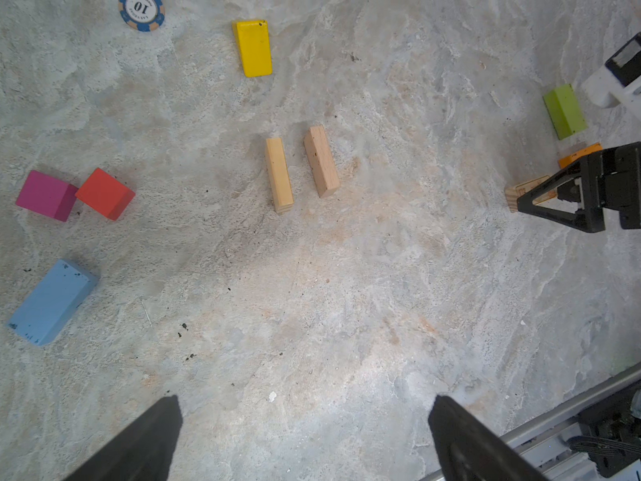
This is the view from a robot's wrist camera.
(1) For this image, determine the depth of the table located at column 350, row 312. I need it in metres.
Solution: 0.280 metres.
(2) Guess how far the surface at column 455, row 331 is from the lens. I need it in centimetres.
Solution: Maybe 30.9 centimetres.
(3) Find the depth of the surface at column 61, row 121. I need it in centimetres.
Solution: 23.4 centimetres from the camera.
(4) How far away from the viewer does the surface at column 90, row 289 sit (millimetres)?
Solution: Somewhere near 220 millimetres.
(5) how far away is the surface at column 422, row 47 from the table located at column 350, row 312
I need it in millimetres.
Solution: Approximately 310 millimetres.
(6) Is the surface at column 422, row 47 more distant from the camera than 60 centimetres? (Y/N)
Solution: N.
